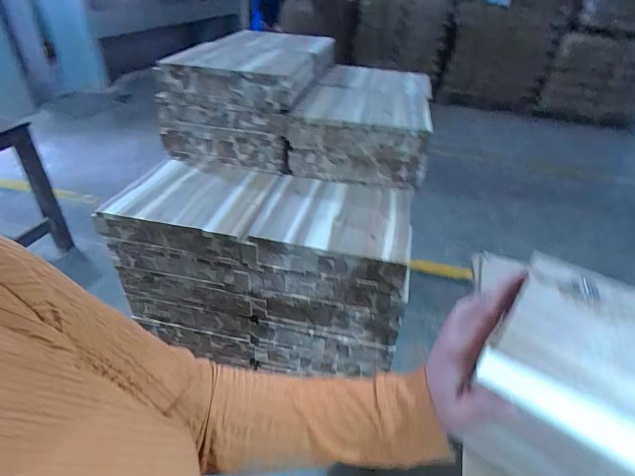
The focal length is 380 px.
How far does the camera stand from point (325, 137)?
3.549ft

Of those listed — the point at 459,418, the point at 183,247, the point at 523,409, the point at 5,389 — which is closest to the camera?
the point at 5,389

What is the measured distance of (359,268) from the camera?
2.979 feet

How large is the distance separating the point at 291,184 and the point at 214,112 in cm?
30.9

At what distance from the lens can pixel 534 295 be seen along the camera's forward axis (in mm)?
259

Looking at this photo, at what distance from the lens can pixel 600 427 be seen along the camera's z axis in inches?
8.38

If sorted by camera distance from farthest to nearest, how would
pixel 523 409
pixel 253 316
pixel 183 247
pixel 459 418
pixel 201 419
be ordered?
1. pixel 253 316
2. pixel 183 247
3. pixel 201 419
4. pixel 459 418
5. pixel 523 409

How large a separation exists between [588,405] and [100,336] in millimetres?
306

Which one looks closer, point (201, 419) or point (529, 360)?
point (529, 360)

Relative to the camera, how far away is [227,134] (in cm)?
114.0

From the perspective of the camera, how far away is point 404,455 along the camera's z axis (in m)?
0.32

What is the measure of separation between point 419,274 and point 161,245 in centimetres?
150.4

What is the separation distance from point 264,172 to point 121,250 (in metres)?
0.47

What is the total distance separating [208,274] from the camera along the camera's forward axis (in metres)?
1.01

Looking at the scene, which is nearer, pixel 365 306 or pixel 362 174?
pixel 365 306

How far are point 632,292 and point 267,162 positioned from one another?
104.4 centimetres

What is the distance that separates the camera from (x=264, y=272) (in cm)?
98.7

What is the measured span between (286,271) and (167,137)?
0.58 meters

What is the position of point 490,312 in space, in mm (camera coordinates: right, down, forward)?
(130, 56, 283)

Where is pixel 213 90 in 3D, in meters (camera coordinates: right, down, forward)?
(-0.293, -0.416, 1.058)

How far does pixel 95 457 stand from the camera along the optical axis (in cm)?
19.4

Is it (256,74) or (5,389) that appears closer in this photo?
(5,389)

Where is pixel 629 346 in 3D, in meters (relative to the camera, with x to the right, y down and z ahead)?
(0.192, 0.067, 0.231)
